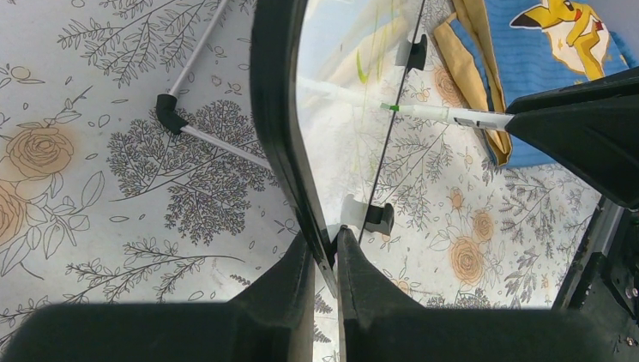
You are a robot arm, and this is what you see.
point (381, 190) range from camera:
11 inches.
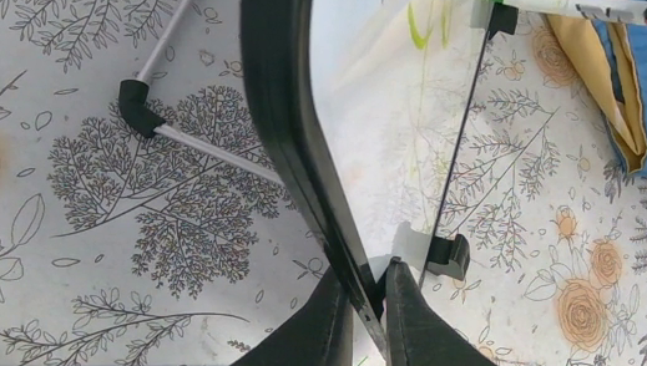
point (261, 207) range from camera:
10 inches.
